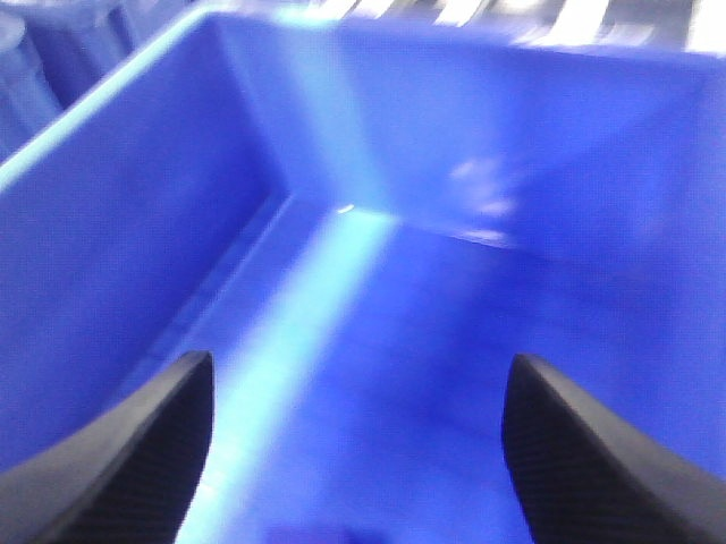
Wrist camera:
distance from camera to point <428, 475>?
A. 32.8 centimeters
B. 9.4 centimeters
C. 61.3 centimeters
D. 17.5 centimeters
A.
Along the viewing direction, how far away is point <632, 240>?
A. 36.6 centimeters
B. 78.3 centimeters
A.
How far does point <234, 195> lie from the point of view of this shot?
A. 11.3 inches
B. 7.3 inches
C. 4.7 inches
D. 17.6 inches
D.
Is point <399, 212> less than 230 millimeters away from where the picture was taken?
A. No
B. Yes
A.
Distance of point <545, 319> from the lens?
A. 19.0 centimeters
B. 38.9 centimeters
B.
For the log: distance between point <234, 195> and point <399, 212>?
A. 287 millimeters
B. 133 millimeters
B.
